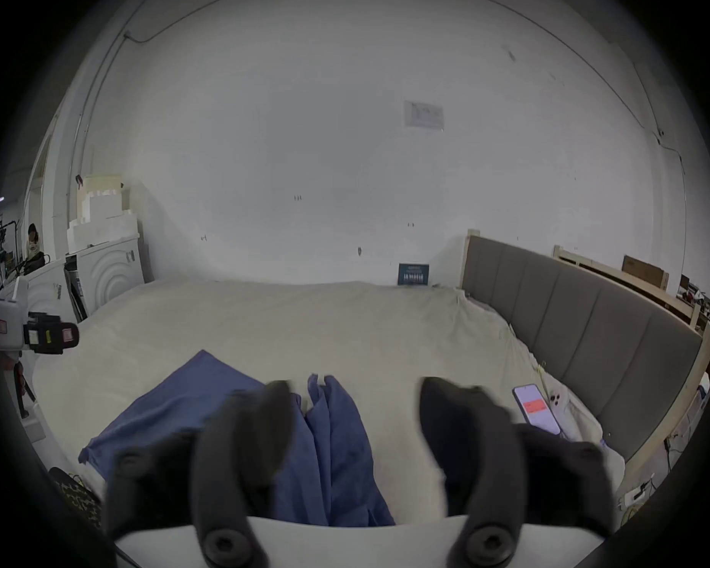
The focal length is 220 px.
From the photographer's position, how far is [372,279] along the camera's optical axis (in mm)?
1215

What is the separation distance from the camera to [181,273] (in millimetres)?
1213

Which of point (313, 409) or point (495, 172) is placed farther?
point (495, 172)

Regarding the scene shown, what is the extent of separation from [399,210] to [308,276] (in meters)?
0.618

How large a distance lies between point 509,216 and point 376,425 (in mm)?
1346

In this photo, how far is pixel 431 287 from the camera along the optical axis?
1.140 metres

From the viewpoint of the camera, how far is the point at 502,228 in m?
1.101

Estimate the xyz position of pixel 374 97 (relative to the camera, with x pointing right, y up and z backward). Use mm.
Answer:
(101, 1016, -891)

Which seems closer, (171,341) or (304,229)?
(171,341)

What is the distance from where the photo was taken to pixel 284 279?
1217 millimetres

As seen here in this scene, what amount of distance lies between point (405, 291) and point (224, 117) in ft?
4.894

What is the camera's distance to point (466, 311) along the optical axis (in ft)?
2.642

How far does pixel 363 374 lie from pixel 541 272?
61.7 cm

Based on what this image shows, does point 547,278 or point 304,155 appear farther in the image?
point 304,155

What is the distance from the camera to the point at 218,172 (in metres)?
1.019

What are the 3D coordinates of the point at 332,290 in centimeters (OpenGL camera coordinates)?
(-11.2, -3.4, -105.6)

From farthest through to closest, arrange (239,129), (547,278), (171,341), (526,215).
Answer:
1. (526,215)
2. (239,129)
3. (171,341)
4. (547,278)

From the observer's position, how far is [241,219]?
3.645 feet

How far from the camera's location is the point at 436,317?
77.9 centimetres

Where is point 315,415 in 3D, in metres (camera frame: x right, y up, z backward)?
(-0.071, -0.233, -0.337)

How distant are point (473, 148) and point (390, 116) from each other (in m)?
0.502

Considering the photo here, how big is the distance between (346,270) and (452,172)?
81.4 centimetres

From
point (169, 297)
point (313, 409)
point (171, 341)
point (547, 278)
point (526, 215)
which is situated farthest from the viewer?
point (526, 215)
